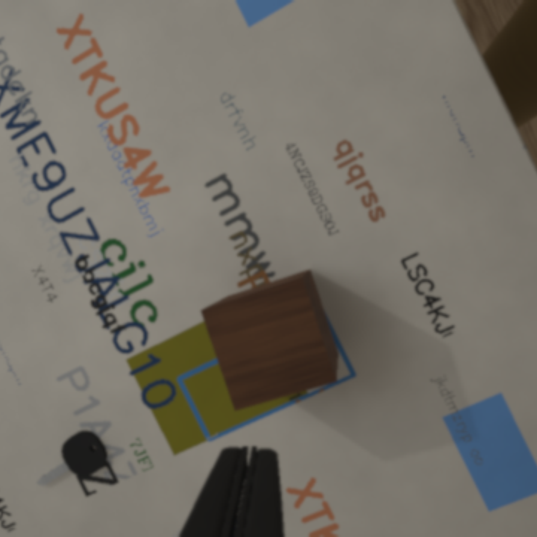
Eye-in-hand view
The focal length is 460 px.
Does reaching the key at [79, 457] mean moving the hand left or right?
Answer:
Left.
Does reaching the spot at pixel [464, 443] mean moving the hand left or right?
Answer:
Right.
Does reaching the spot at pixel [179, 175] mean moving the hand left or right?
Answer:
Left.
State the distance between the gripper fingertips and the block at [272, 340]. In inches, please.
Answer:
roughly 3.8 inches
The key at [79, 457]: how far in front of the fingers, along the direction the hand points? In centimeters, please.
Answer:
Roughly 14.9 centimeters.
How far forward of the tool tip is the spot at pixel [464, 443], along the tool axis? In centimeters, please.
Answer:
About 13.2 centimeters along the axis.
